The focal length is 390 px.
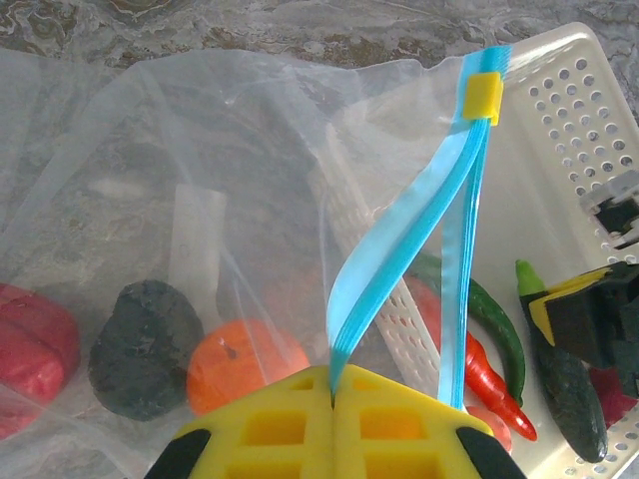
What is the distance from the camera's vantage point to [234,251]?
27.6 cm

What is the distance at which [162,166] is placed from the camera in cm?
26.8

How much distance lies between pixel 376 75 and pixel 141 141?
19.7 centimetres

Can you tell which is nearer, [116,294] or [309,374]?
[309,374]

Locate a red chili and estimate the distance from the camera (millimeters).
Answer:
(494,383), 303 millimeters

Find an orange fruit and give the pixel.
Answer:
(245,364)

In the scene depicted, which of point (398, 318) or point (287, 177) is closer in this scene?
point (398, 318)

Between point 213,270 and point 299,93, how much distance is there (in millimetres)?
153

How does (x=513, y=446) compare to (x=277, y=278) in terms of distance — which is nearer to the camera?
(x=277, y=278)

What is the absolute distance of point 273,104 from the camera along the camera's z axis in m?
0.300

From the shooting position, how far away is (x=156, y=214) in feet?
0.862

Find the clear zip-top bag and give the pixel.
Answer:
(201,170)

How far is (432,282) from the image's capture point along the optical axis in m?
0.299

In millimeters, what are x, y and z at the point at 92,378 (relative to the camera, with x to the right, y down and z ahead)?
(-125, 75, 209)

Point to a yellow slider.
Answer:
(486, 97)

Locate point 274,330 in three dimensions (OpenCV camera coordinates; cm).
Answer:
(-3.6, 6.4, 27.8)

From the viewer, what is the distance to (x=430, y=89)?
13.56 inches

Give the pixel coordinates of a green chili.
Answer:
[494, 319]

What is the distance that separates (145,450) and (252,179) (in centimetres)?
19.1

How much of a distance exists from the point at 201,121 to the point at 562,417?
364 millimetres

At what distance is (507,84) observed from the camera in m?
0.361

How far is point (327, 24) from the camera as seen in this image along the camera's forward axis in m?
0.325
